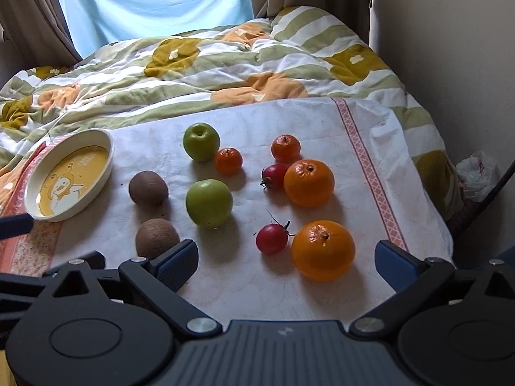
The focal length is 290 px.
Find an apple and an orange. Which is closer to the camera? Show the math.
Apple: pixel (200, 139), depth ~ 37.4 cm
Orange: pixel (323, 246), depth ~ 25.4 cm
Comparison: 25.4 < 37.4
Closer: orange
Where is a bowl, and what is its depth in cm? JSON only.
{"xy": [73, 172], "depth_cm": 40.0}
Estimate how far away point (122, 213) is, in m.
0.347
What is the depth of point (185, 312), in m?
0.063
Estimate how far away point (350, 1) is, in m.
1.273
